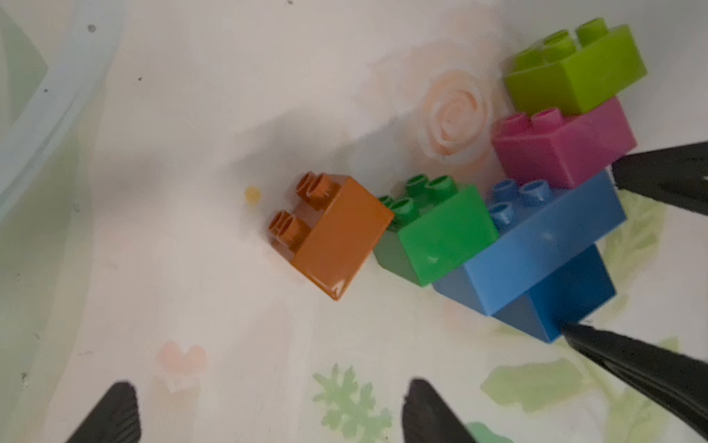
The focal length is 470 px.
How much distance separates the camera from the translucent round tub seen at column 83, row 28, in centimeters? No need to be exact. 15 centimeters or so.
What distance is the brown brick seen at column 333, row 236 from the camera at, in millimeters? Close to 155 millimeters.
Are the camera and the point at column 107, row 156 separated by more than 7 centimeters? Yes
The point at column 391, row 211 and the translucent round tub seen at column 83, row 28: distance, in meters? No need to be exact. Roughly 0.12 meters.
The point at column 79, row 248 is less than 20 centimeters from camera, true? Yes
